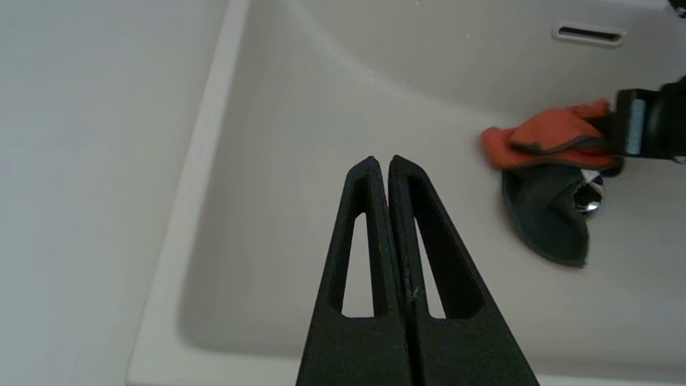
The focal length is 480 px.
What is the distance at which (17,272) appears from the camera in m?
0.295

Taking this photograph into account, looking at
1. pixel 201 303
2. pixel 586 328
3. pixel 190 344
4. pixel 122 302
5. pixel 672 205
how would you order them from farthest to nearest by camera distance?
pixel 672 205 > pixel 586 328 > pixel 122 302 > pixel 201 303 > pixel 190 344

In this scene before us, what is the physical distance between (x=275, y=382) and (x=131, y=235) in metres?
0.165

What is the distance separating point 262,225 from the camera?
0.337 meters

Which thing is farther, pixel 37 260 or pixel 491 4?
pixel 491 4

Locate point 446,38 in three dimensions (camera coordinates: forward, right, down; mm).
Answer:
(439, 95, -142)

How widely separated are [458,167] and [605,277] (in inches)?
6.14

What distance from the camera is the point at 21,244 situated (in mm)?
304

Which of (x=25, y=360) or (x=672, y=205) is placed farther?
(x=672, y=205)

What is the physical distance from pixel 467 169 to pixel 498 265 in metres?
0.098

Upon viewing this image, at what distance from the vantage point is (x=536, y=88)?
468 mm

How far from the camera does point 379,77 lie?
464 millimetres

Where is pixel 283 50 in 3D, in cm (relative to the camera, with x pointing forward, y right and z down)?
(40.6, -5.1, -12.1)

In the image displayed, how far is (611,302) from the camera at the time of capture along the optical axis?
1.278ft

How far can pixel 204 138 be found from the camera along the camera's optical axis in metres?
0.269

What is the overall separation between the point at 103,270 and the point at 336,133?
21.9 cm

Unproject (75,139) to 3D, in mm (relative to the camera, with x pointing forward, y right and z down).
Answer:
(348, -196, -40)

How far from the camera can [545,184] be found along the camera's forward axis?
40.9 cm

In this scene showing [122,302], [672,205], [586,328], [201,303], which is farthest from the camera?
[672,205]

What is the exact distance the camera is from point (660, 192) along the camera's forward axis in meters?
0.452

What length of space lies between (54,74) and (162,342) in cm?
27.3

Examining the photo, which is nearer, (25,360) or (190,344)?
(190,344)
